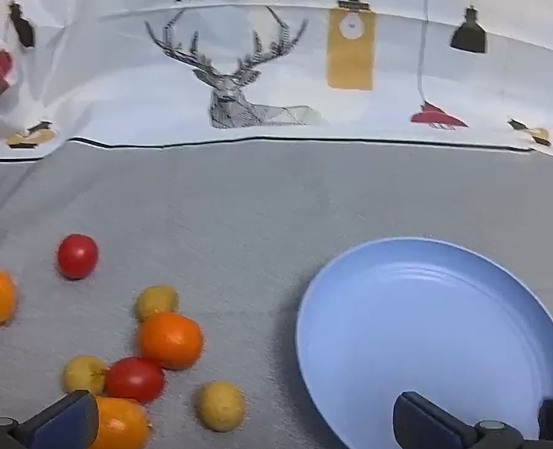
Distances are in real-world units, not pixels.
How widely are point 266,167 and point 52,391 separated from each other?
277 mm

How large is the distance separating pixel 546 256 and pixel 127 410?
0.383m

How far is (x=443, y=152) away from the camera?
0.488 m

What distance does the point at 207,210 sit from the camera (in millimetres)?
381

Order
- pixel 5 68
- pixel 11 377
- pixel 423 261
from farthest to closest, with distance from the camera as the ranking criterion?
pixel 5 68
pixel 423 261
pixel 11 377

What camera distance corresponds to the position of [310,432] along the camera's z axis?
0.247 meters

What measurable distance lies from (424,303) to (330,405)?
0.116 metres

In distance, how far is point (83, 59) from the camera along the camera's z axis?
50.2 centimetres

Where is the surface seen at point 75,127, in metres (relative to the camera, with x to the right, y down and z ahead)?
(-0.213, -0.110, 0.450)

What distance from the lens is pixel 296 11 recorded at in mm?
526

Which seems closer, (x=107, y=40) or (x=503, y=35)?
(x=107, y=40)

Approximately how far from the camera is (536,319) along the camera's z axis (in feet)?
0.992

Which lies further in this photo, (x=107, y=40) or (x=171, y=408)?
(x=107, y=40)

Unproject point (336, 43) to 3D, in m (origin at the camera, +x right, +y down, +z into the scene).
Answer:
(0.078, -0.234, 0.553)

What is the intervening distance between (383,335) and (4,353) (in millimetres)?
259

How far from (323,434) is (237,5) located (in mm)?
479

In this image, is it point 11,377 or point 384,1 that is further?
point 384,1

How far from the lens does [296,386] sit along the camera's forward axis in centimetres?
27.0

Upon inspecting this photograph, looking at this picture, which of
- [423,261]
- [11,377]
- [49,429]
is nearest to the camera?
[49,429]

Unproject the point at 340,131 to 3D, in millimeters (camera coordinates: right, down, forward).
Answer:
(71, -103, 494)

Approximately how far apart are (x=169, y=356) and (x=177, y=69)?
15.67 inches

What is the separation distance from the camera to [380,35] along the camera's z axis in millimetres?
551

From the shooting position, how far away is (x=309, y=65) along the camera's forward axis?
0.562 m
